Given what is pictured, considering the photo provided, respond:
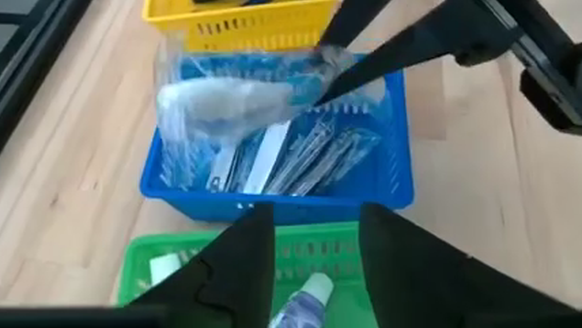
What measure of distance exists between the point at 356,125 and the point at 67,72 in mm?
260

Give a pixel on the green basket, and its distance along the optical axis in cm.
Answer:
[142, 267], 22.8 cm

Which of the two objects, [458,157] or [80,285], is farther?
[458,157]

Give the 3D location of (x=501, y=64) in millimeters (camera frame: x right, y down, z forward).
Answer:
(170, -81, 358)

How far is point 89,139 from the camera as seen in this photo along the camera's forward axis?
1.119 feet

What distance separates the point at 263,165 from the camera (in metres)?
0.305

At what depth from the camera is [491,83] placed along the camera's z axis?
34.8 cm

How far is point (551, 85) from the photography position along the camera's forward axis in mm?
176

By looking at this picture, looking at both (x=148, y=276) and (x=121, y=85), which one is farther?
(x=121, y=85)

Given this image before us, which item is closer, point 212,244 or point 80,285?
point 212,244

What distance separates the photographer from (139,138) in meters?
0.339

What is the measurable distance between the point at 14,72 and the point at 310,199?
0.288 meters

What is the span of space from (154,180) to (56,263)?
0.324 feet

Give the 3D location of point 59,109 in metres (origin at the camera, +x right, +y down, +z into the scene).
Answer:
(-0.194, -0.045, 0.359)

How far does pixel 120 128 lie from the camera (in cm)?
34.5

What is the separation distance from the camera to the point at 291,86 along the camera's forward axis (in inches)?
7.54

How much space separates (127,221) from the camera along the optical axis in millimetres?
302

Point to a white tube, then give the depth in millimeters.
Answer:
(297, 321), 229 millimeters

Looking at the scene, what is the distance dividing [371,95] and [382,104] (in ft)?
0.045

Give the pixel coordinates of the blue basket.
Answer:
[276,193]
